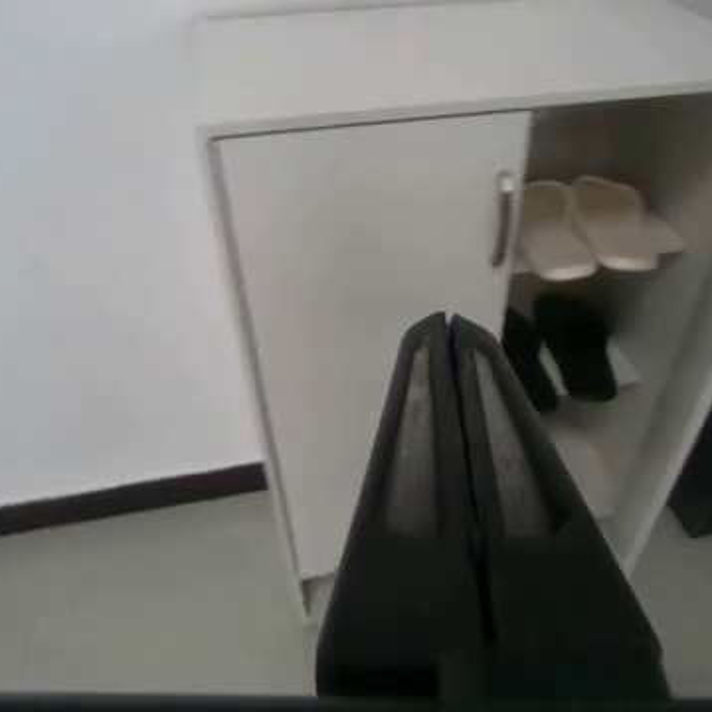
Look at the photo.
**Swinging the camera left or right would put the black slipper farther from the centre of view. Which is it?**
Left

**Of the two sideways gaps around the metal handle, is the gap to the left border the smaller one?**
No

**If the black slipper is ranked as more distant from the camera than the metal handle, is that ranking correct or wrong?**
Correct

**Suppose someone pokes the black slipper so it slides left in the picture; does it go toward the centre or away from the centre of the frame?**
Toward the centre

**If both were identical tools, which would look larger to this wrist camera, the black slipper or the metal handle?**
The metal handle

